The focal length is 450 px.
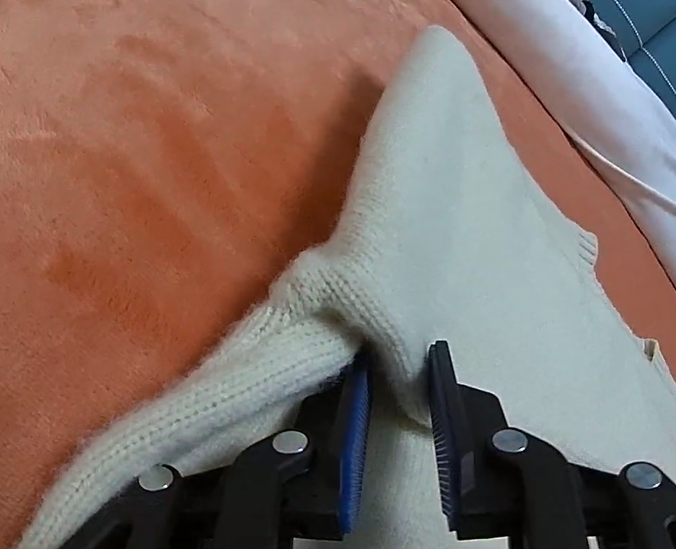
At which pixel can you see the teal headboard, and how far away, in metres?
(672, 12), 1.008 metres

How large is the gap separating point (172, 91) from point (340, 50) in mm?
121

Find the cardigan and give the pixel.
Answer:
(470, 221)

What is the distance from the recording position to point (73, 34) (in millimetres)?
104

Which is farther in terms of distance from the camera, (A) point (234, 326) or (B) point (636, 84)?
(B) point (636, 84)

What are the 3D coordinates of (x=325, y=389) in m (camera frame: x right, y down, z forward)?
(-0.003, 0.026, 0.100)

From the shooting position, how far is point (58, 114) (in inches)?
3.68

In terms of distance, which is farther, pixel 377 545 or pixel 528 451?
pixel 377 545

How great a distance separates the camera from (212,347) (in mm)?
101

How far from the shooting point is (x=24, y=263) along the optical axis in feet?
0.250

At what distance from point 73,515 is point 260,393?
0.155 feet

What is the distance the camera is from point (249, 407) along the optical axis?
3.49 inches

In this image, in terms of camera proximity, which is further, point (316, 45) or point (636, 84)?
point (636, 84)

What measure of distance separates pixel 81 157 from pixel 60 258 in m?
0.028

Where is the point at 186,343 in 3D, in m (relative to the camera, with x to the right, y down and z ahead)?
(-0.035, 0.016, 0.097)

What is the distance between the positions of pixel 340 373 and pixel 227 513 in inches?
1.87

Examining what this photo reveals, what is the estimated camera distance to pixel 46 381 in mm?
71

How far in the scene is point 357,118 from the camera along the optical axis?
0.193m

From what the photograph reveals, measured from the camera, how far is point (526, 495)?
0.060 m
